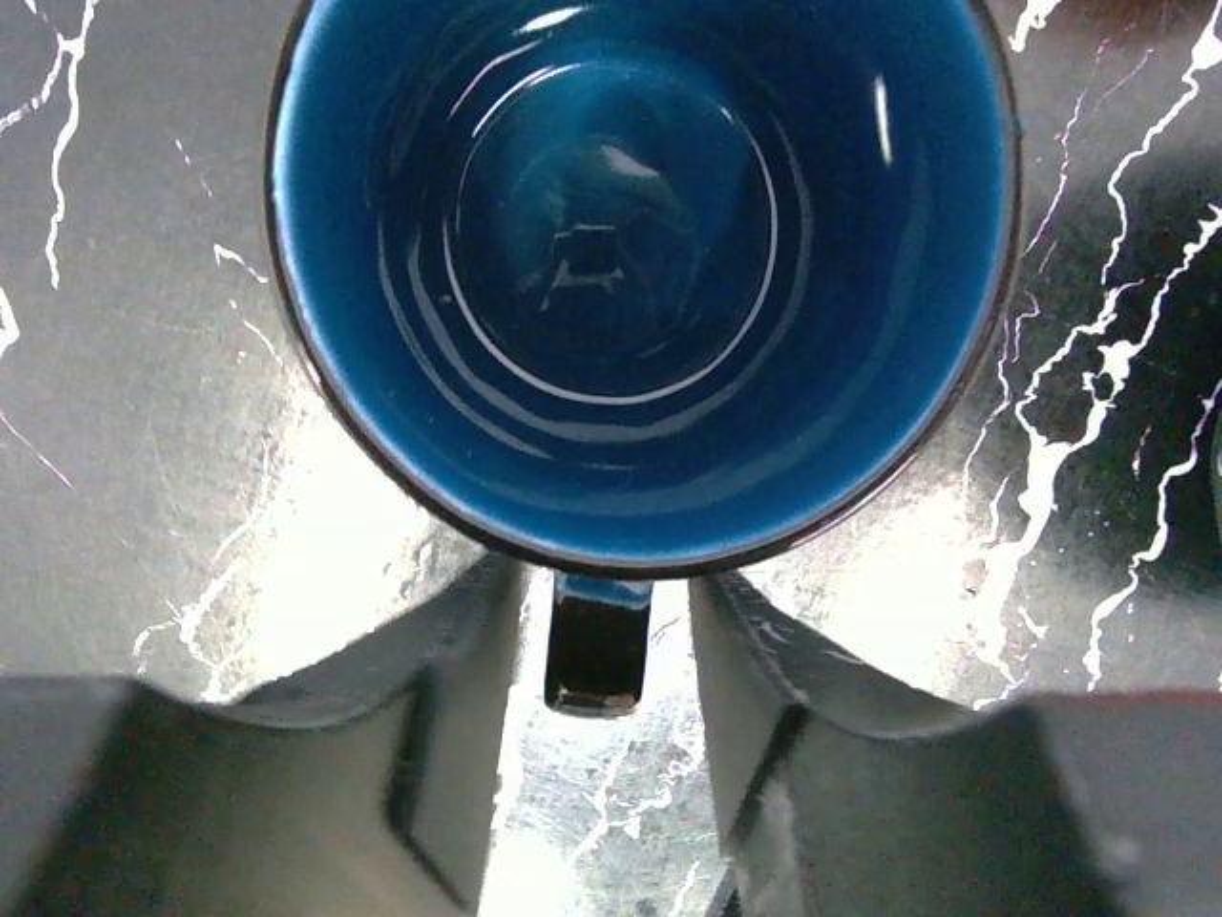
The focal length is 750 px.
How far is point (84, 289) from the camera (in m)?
0.162
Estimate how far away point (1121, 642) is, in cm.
20.4
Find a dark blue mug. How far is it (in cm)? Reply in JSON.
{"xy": [642, 272], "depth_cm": 15.6}
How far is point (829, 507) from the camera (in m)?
0.094
